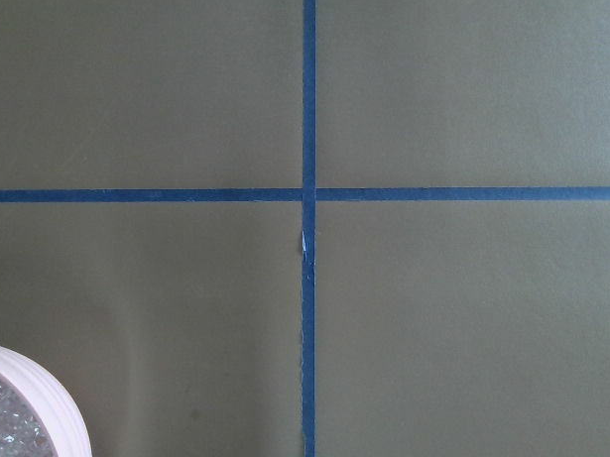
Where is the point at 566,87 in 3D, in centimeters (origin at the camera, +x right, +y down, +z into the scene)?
(20.6, -11.1, 35.9)

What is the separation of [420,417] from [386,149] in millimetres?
208

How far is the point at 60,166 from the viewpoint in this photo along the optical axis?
0.364m

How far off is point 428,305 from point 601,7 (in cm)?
27.4

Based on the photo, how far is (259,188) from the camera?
361mm

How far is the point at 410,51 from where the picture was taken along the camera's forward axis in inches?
14.28

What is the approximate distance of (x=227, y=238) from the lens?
35.9cm

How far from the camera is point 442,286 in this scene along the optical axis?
355 mm

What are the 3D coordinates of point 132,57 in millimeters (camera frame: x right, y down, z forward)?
(-139, -138, 367)

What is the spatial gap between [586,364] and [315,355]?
0.678 ft

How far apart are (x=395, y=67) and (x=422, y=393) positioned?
0.254 meters

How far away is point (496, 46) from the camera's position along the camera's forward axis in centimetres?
36.2

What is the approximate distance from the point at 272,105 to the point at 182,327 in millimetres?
188

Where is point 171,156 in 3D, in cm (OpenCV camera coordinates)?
(-10.6, -5.7, 36.3)

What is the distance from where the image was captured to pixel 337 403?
0.352 m

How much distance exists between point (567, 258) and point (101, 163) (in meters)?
0.372

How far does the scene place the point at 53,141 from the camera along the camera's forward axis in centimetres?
36.5

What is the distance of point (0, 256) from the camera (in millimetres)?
362
